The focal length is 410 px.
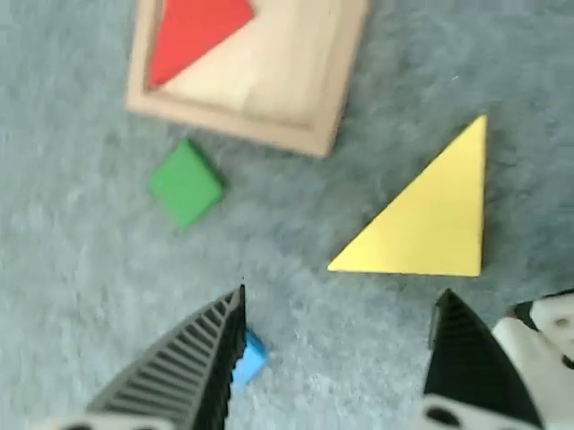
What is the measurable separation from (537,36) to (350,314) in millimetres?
156

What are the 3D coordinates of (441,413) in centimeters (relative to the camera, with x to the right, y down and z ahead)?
(2.8, 3.5, 7.1)

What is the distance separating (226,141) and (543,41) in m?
0.15

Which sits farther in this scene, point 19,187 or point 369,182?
point 19,187

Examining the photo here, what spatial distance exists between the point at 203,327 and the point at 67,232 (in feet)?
0.66

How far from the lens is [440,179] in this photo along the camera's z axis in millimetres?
187

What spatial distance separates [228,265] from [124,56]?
5.09 inches

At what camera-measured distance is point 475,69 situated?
17.7 cm

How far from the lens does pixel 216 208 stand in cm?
23.1

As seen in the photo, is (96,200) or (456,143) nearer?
(456,143)

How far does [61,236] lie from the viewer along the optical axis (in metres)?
0.27

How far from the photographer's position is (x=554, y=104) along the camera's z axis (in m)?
0.17

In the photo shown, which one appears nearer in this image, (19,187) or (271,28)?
(271,28)

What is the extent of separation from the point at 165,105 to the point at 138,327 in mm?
145

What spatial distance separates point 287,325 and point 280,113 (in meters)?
0.12

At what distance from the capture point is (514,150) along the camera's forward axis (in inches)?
7.15

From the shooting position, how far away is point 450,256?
195mm

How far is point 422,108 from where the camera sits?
187 mm

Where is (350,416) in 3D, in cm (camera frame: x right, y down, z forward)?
(4.2, 11.9, 24.1)

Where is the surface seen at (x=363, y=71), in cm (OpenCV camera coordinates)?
(3.9, -6.6, 18.9)

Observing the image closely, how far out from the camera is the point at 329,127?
19.6 cm
